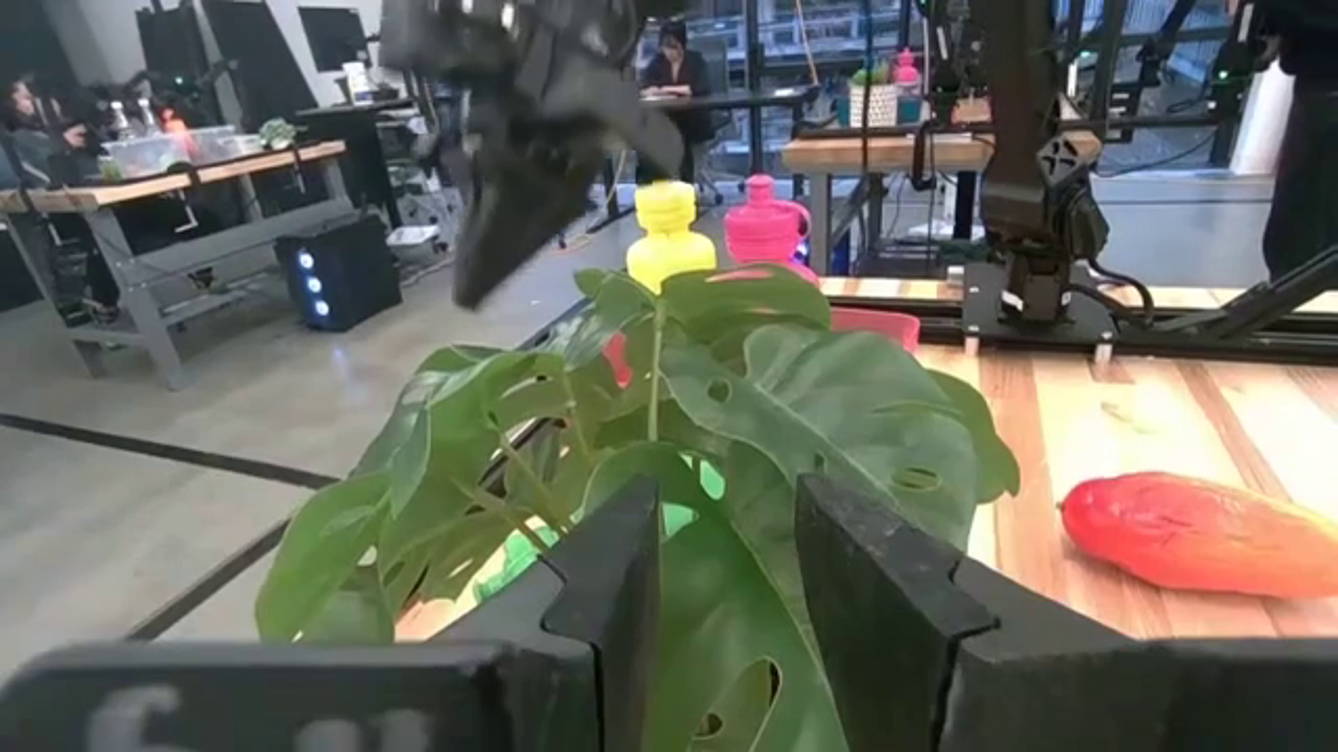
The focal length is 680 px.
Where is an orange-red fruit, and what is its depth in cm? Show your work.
Position in the image: (1192, 533)
Endpoints: (1196, 590), (1205, 482)
Apparent size = √((1205 − 1196)² + (590 − 482)²) = 108 px
True size ≈ 5.4 cm
Distance = focal length × true size ÷ apparent size = 680 × 5.4 ÷ 108 = 34.0 cm
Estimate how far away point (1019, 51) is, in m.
0.505
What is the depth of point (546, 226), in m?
0.329
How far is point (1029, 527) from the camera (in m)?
0.409
